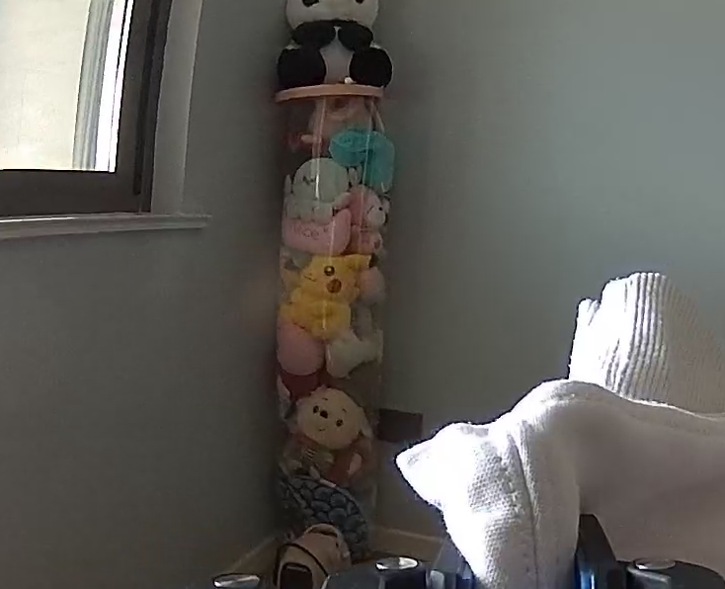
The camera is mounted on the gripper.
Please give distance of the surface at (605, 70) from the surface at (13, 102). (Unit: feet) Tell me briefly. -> They're about 4.2 feet apart.
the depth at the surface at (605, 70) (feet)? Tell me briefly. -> It's roughly 5.2 feet from the lens.
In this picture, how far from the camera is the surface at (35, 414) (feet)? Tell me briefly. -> Close to 3.8 feet.
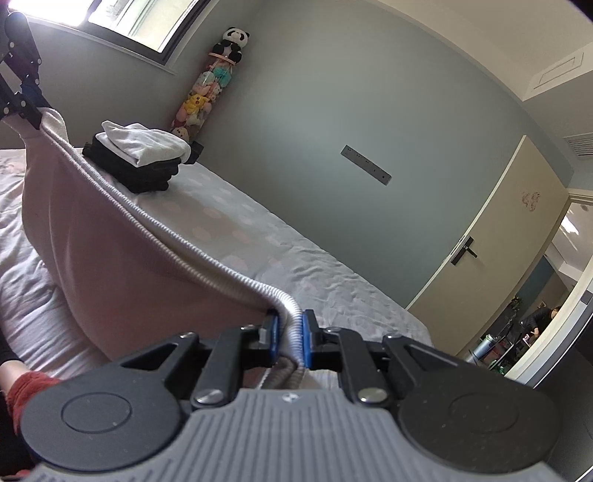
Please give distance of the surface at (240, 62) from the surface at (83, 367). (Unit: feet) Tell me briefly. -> They're about 8.2 feet apart.
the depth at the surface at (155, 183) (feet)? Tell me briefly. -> It's roughly 2.8 feet from the lens.
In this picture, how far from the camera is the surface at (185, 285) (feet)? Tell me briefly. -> Close to 0.5 feet.
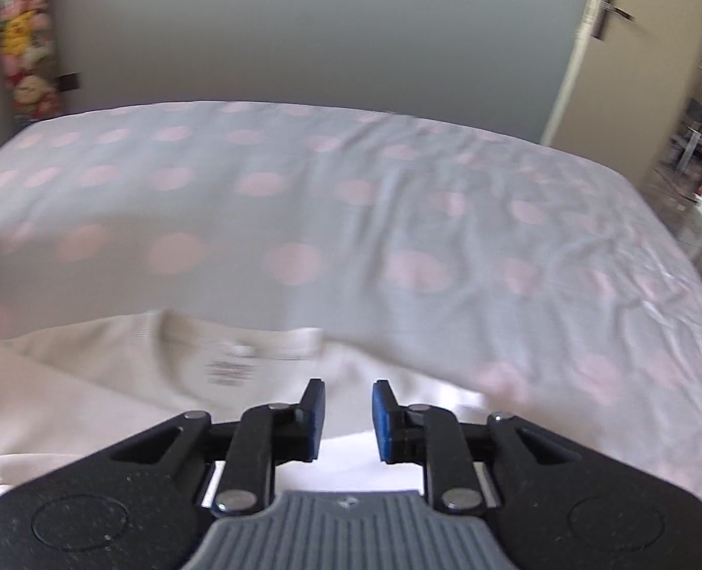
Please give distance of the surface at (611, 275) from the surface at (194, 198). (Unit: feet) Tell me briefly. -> They're about 2.2 feet apart.
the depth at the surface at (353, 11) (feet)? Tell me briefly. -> It's roughly 4.0 feet from the lens.
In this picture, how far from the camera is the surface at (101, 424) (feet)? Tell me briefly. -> Close to 0.9 feet.
